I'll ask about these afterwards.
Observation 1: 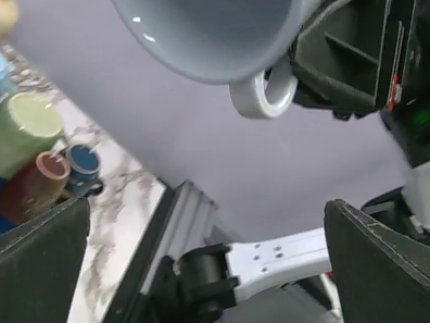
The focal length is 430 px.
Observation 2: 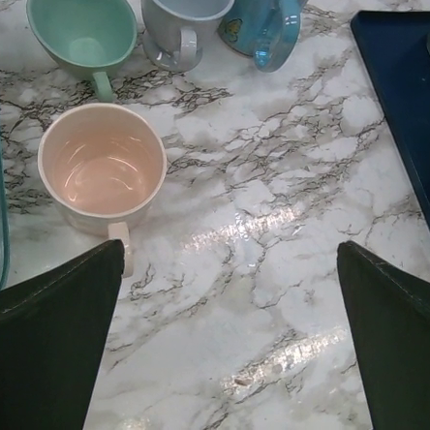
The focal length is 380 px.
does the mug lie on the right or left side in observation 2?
left
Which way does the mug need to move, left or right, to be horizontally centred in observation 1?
right
